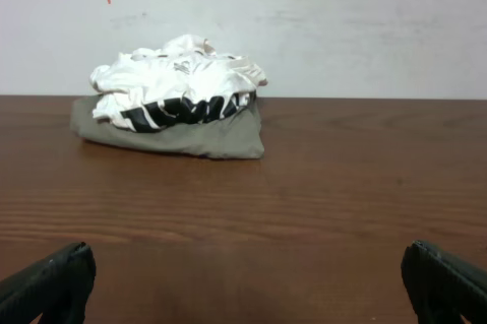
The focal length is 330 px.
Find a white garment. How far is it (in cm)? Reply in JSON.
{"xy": [181, 70], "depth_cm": 46.5}
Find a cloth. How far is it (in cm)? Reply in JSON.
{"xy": [224, 139], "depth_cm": 43.5}
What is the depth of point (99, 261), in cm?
29.6
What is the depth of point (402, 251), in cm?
31.6
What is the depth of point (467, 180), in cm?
41.6
